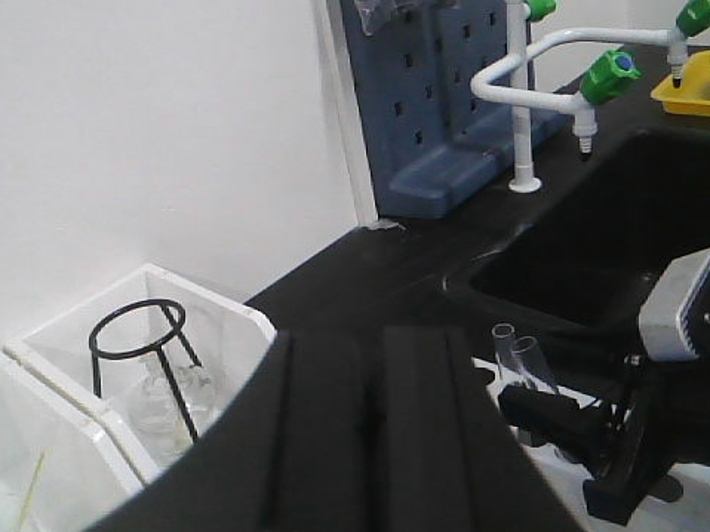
The depth at the spot at pixel <270, 495> is 8cm.
The depth at the spot at pixel <695, 454> is 40cm.
The depth at the spot at pixel <466, 329> is 79cm.
The depth at the spot at pixel <387, 283> is 88cm.
The depth at the spot at pixel <320, 172> is 93cm.
The depth at the spot at pixel <500, 308> is 80cm.
